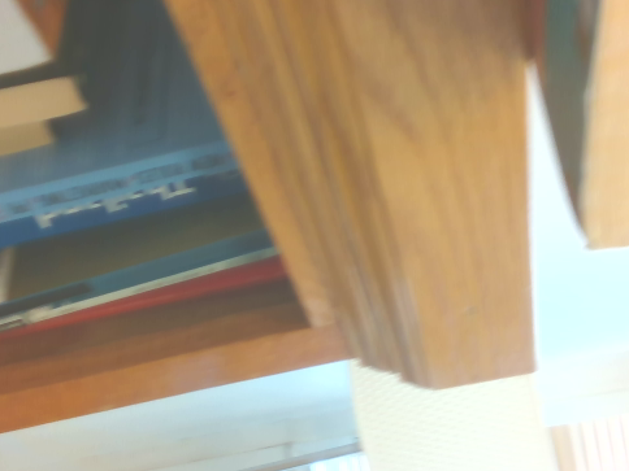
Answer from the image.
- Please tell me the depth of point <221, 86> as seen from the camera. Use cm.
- 27.4 cm
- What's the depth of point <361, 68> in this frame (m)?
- 0.254 m
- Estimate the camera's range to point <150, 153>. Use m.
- 0.376 m
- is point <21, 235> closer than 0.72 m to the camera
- yes
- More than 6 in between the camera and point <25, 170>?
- yes
